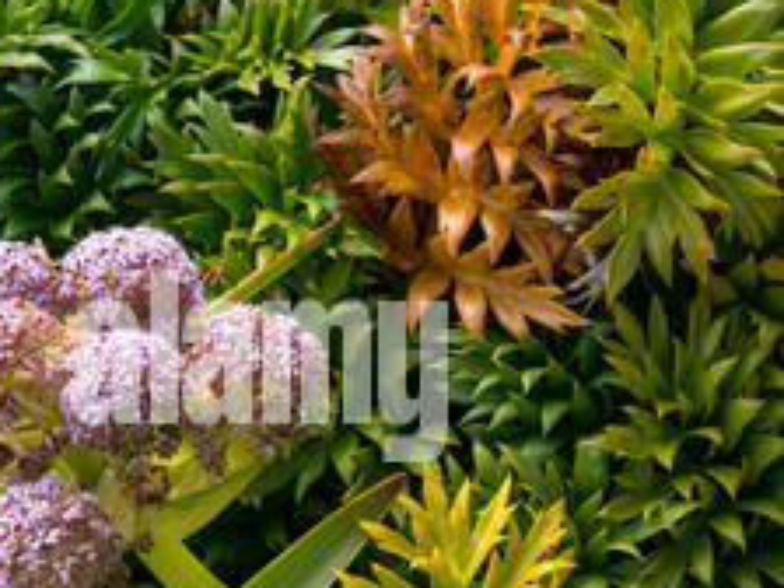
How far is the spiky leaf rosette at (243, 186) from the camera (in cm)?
98.3
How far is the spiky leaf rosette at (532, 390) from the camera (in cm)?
93.3
